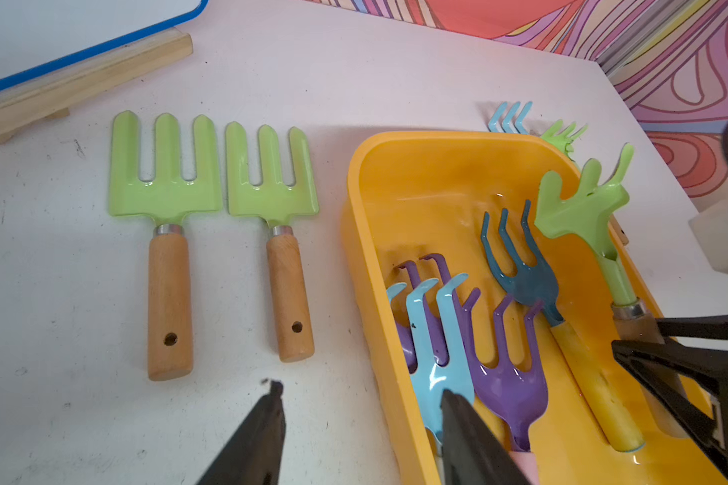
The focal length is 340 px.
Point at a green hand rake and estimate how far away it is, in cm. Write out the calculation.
Pixel: (166, 198)
Edge pixels: (156, 380), (169, 114)
Size in the image = √((169 − 156)² + (380 − 114)²) = 266 px
Physical size ≈ 18.4 cm
Depth = focal length × physical size / size in the image = 340 × 18.4 / 266 = 23.5 cm
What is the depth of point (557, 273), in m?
0.337
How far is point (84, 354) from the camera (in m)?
0.186
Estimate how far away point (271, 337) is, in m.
0.225
